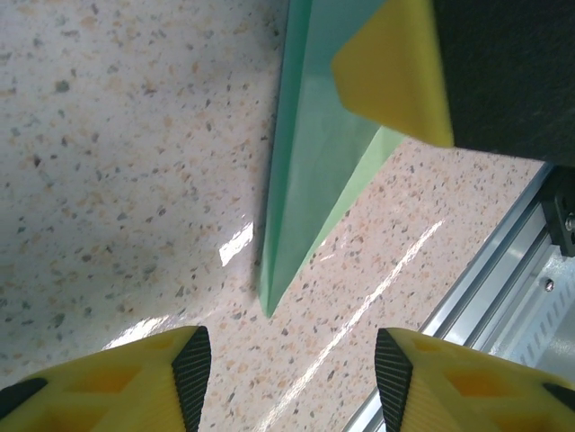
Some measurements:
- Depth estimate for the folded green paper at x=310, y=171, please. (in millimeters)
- 140 mm
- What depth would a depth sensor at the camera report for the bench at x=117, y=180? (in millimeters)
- 112 mm
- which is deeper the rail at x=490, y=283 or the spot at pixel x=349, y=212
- The rail at x=490, y=283
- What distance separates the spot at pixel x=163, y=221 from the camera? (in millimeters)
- 121 mm
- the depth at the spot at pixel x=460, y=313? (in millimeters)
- 219 mm
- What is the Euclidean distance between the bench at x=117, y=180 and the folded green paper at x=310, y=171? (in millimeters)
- 70 mm
